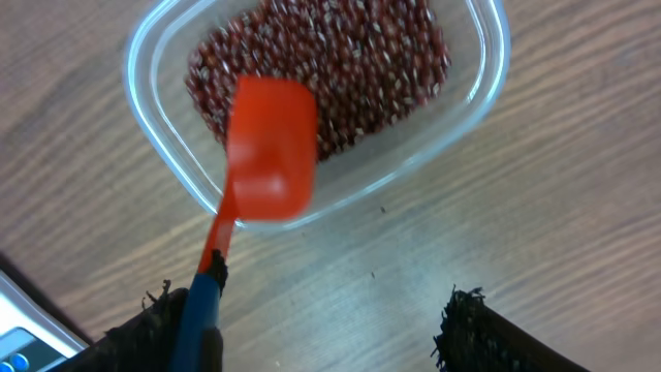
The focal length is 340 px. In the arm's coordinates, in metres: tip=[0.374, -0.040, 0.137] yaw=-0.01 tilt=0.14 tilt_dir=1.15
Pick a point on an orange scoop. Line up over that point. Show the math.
Orange scoop: at (272, 134)
Spot straight below the gripper: (316, 173)
Error right in the image ≈ -0.020 m
Error up in the image ≈ 0.040 m
Image right, in the arm's axes = (cos(yaw), sin(yaw)) = (cos(-0.01), sin(-0.01)) = (1.000, -0.010)
Image up, in the arm's axes = (-sin(yaw), cos(yaw)) = (0.010, 1.000)
Move = error right × image right + error up × image up = -0.020 × (1.000, -0.010) + 0.040 × (0.010, 1.000) = (-0.020, 0.040) m
Target = tip + move = (0.374, -0.040) + (-0.020, 0.040) = (0.354, 0.000) m
Distance to move = √((-0.020)² + 0.040²) = 0.045 m
Lined up to begin with (within 0.02 m)? 0.045 ≥ 0.02, so no
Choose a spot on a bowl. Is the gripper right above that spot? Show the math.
Bowl: at (394, 151)
Spot straight below the gripper: (316, 173)
Error right in the image ≈ 0.053 m
Error up in the image ≈ 0.016 m
Image right, in the arm's axes = (cos(yaw), sin(yaw)) = (cos(-0.01), sin(-0.01)) = (1.000, -0.010)
Image up, in the arm's axes = (-sin(yaw), cos(yaw)) = (0.010, 1.000)
Move = error right × image right + error up × image up = 0.053 × (1.000, -0.010) + 0.016 × (0.010, 1.000) = (0.053, 0.015) m
Target = tip + move = (0.374, -0.040) + (0.053, 0.015) = (0.427, -0.025) m
Distance to move = √(0.053² + 0.015²) = 0.055 m
Lined up (within 0.02 m)? 0.055 ≥ 0.02, so no
